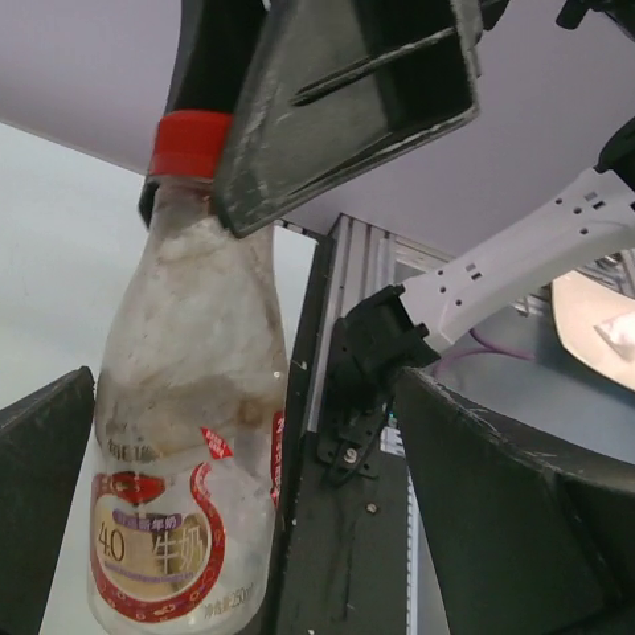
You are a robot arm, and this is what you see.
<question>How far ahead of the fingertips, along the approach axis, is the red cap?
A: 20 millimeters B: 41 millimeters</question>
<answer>B: 41 millimeters</answer>
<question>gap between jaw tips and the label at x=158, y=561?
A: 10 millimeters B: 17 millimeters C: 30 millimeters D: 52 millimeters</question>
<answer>D: 52 millimeters</answer>
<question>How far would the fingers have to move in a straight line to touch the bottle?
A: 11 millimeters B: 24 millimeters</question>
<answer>B: 24 millimeters</answer>
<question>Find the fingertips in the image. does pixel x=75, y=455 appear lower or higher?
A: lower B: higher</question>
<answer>A: lower</answer>
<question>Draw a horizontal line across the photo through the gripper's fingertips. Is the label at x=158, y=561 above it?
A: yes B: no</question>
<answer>B: no</answer>
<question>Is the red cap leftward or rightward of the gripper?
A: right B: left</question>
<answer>B: left</answer>
